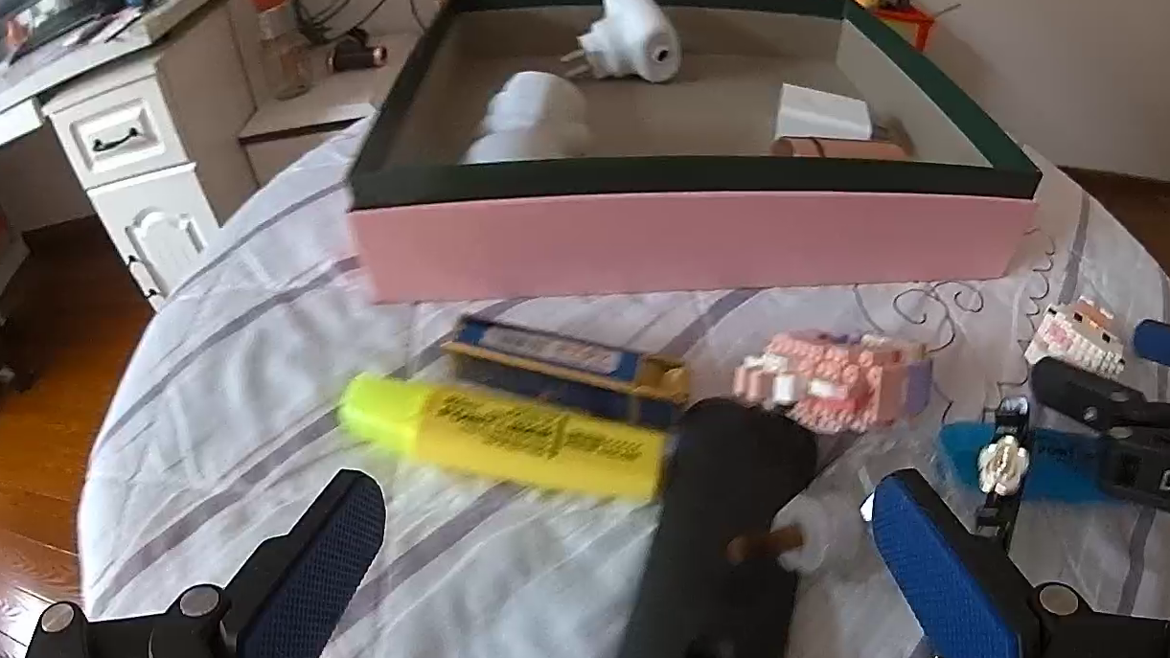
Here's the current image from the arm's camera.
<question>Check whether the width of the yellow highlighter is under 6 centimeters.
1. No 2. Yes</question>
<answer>2</answer>
